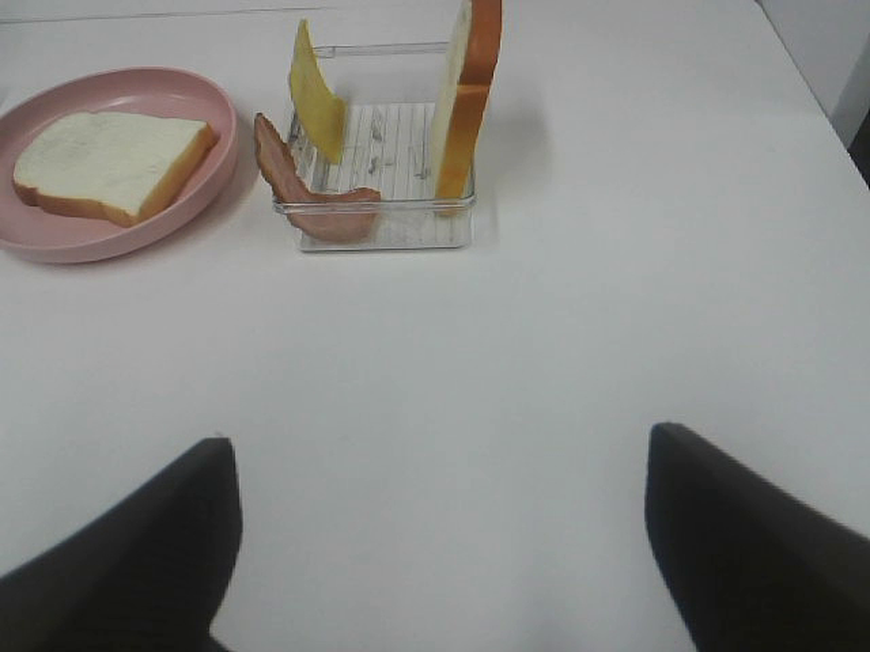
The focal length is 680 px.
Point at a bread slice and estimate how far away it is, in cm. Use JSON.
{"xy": [113, 166], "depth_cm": 50.5}
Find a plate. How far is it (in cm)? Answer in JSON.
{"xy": [41, 237], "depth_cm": 49.1}
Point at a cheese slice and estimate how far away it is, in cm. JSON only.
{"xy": [321, 112], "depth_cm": 53.1}
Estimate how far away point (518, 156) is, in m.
0.530
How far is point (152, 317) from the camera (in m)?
0.449
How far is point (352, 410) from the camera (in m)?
0.395
